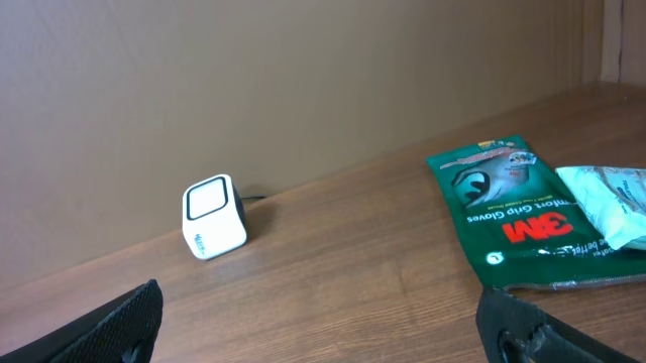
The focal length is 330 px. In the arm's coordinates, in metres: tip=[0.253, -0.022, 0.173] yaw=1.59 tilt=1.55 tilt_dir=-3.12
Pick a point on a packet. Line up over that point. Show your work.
Packet: at (535, 246)
Going straight down, the gripper lands: below the picture
Gap right in the picture ≈ 0.153 m
Gap up in the picture ≈ 0.181 m
Picture right, in the arm's axes = (cos(yaw), sin(yaw)) = (cos(1.59), sin(1.59)) = (-0.019, 1.000)
Picture up, in the arm's axes = (-sin(yaw), cos(yaw)) = (-1.000, -0.019)
Move = gap right × picture right + gap up × picture up = 0.153 × (-0.019, 1.000) + 0.181 × (-1.000, -0.019) = (-0.184, 0.150) m
New position = tip + move = (0.253, -0.022) + (-0.184, 0.150) = (0.069, 0.128) m
Distance to move = √((-0.184)² + 0.150²) = 0.237 m
Lined up before the move (within 0.02 m)? 0.237 ≥ 0.02, so no
